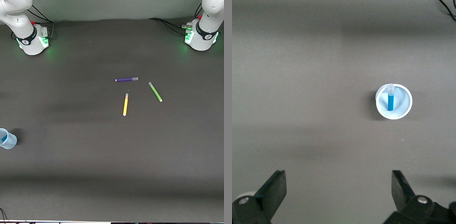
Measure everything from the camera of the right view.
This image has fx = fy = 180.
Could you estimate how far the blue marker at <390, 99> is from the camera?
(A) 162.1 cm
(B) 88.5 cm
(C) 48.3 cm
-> C
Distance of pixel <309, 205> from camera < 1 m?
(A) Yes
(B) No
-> A
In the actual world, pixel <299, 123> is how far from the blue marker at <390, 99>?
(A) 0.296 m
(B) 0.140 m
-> A
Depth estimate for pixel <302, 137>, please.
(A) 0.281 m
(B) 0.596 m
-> B
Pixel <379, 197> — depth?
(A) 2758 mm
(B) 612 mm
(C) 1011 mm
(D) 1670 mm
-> B
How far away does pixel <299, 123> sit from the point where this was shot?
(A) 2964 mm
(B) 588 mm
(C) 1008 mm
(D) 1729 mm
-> B
